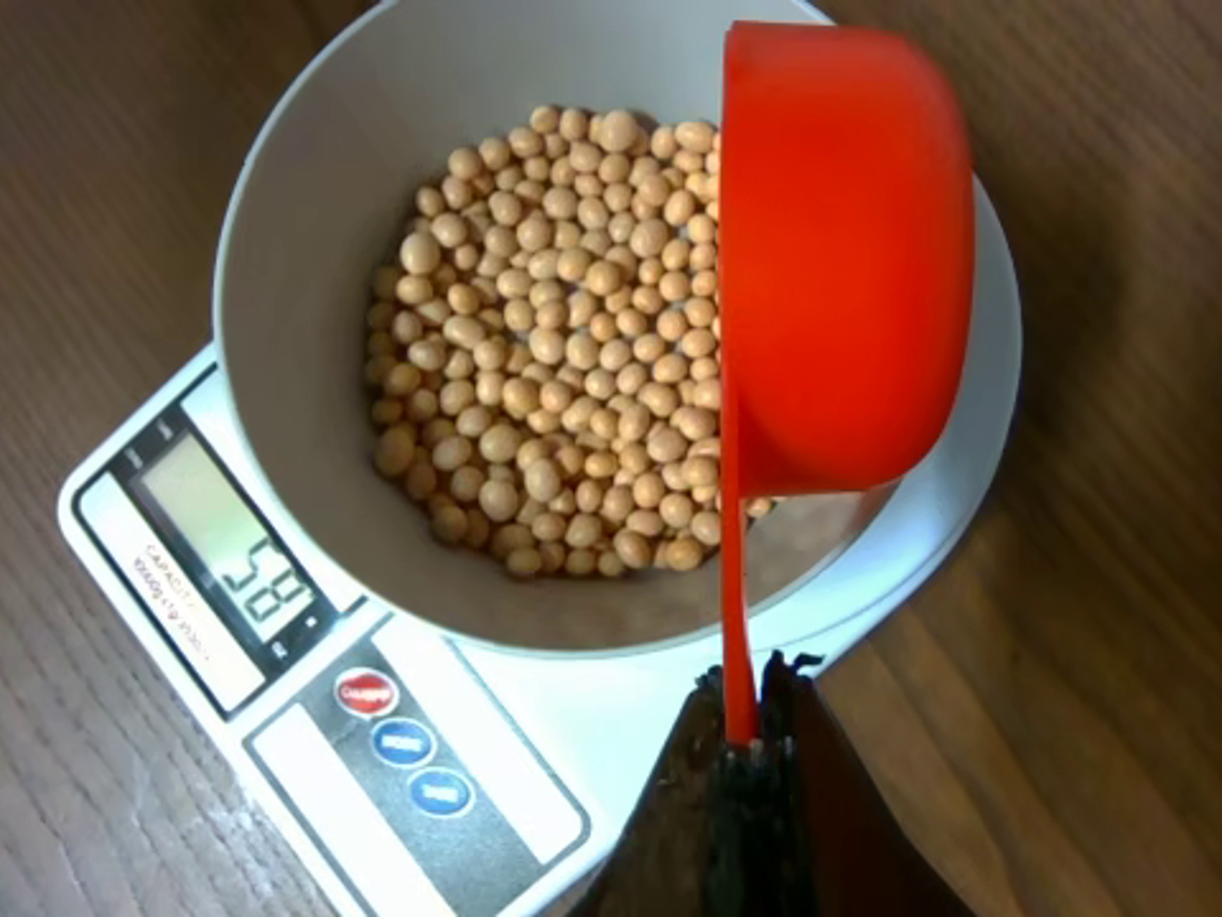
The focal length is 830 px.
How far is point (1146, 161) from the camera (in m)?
0.220
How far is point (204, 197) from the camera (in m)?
0.223
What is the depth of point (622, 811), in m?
0.184
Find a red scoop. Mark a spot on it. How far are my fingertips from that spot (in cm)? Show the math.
Where the fingertips would meet: pixel (728, 757), depth ≈ 9.5 cm
Red scoop: pixel (846, 255), depth ≈ 8.8 cm
Forward = object depth - fingertip depth = 8.8 - 9.5 = -0.7 cm
Right of the fingertips ≈ 1.3 cm
Down from the fingertips ≈ -5.6 cm
Straight-line distance = √(forward² + right² + down²) = √((-0.7)² + 1.3² + (-5.6)²) = 5.8 cm
